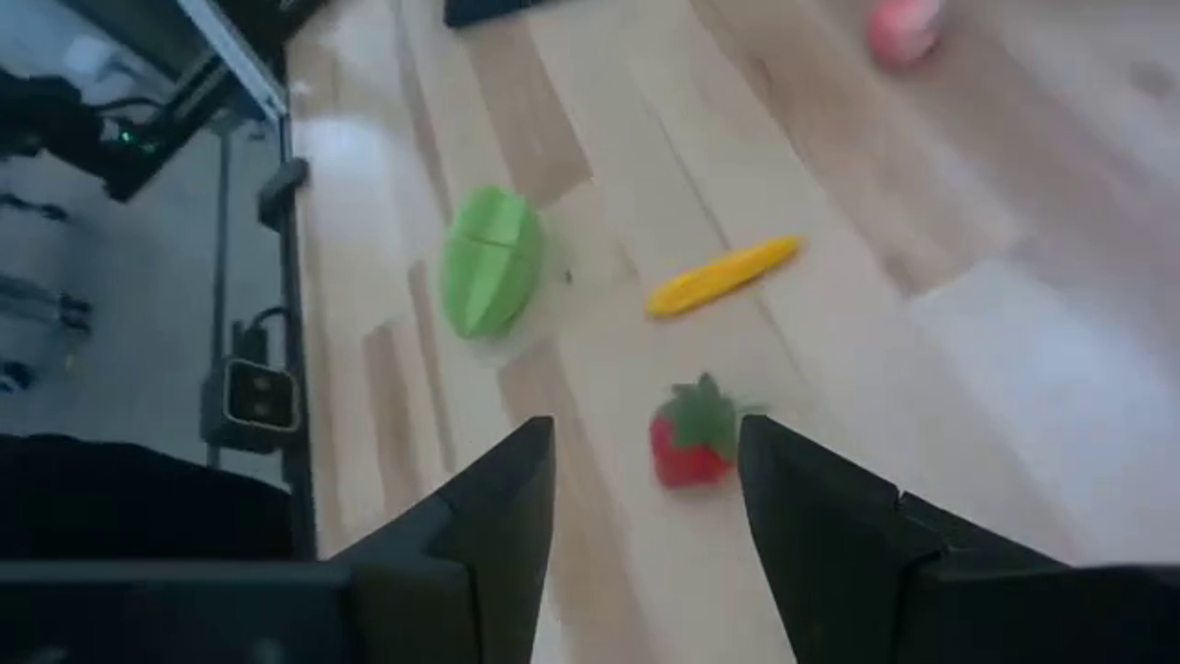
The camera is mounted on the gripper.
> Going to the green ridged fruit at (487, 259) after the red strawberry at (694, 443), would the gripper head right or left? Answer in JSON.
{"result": "left"}
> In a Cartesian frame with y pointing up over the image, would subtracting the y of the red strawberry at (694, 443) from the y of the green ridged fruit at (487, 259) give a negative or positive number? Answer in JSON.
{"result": "positive"}
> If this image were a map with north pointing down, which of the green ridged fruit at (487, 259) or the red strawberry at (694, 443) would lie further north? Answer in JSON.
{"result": "the red strawberry"}
